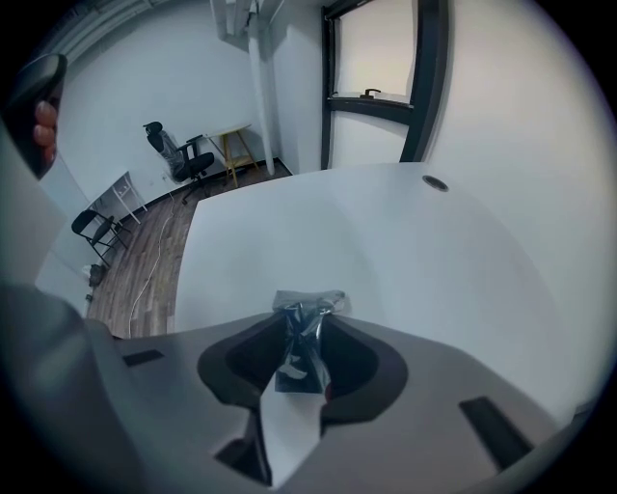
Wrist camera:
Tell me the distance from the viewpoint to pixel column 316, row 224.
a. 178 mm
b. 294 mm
a
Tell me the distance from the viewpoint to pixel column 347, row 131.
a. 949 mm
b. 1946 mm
a
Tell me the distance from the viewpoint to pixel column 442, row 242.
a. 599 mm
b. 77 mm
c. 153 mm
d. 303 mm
c
